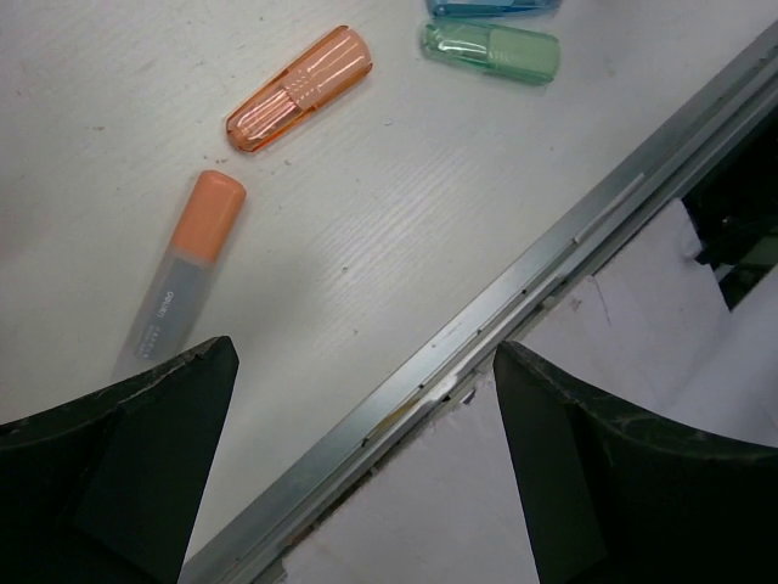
Euclidean the pale green marker seen at (523, 55)–the orange highlighter seen at (338, 61) = 0.110 meters.
physical length of the orange highlighter seen at (338, 61) = 0.086 meters.
